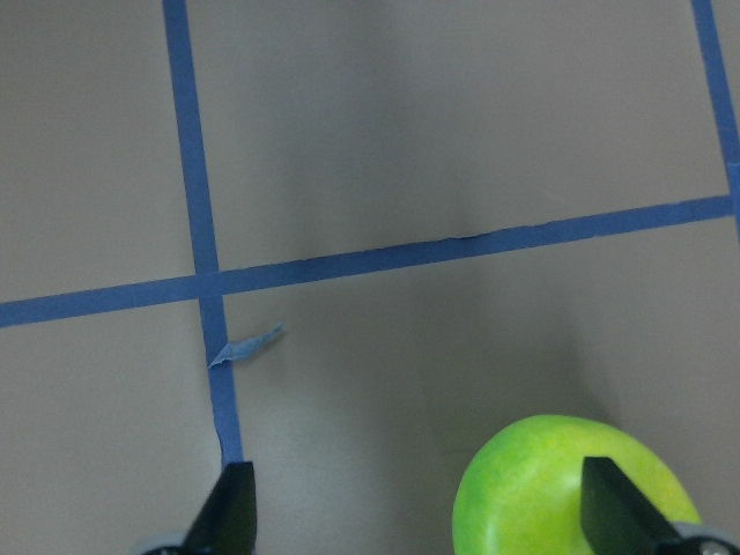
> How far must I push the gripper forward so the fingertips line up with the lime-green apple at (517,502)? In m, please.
0.010 metres
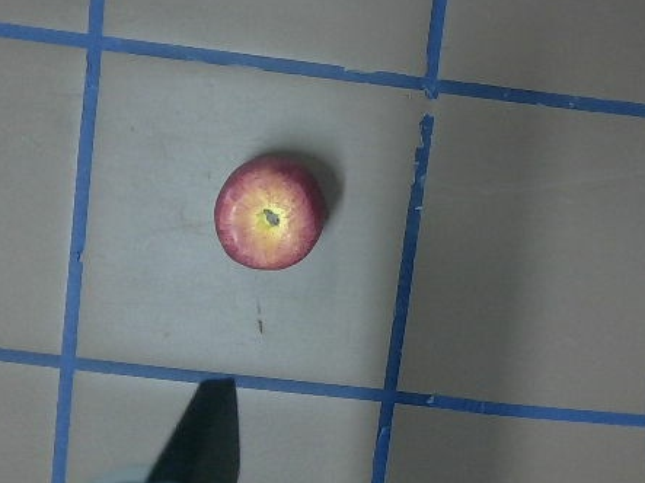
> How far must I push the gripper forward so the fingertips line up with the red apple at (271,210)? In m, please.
0.270 metres
